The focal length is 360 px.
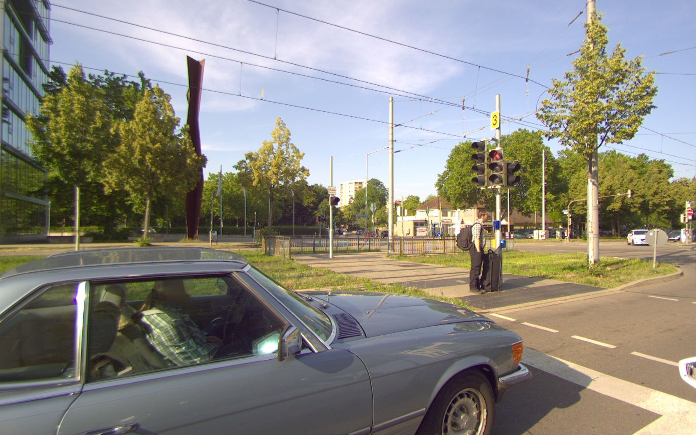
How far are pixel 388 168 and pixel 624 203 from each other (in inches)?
2200

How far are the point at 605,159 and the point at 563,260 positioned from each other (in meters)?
69.6

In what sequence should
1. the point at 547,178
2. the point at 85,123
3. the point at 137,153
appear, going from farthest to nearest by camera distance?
the point at 547,178
the point at 137,153
the point at 85,123

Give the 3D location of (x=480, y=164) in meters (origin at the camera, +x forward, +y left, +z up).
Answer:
(8.47, -3.09, 1.28)

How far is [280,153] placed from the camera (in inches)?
1341

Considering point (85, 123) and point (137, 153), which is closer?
point (85, 123)

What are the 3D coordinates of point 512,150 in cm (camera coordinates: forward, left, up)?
(5238, -2380, 985)

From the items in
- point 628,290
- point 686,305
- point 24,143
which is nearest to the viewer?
point 686,305

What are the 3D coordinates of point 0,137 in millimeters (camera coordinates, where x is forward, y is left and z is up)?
(27945, 27434, 6204)

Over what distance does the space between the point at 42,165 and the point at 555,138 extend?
1665cm

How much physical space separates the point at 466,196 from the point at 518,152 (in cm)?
1120

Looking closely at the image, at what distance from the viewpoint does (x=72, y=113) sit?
11.8 meters

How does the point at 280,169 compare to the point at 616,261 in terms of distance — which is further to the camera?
the point at 280,169

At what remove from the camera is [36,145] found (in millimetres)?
11532

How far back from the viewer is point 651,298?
701 centimetres

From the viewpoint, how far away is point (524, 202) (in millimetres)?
53406

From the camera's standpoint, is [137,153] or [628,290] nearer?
[628,290]

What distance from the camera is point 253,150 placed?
31.0 m

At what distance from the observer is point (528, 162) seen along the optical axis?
52941mm

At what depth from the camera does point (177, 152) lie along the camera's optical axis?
26.5m

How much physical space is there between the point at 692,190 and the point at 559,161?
94.9 feet

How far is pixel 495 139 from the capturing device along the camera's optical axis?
8.64 m

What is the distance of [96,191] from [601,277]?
38633 millimetres
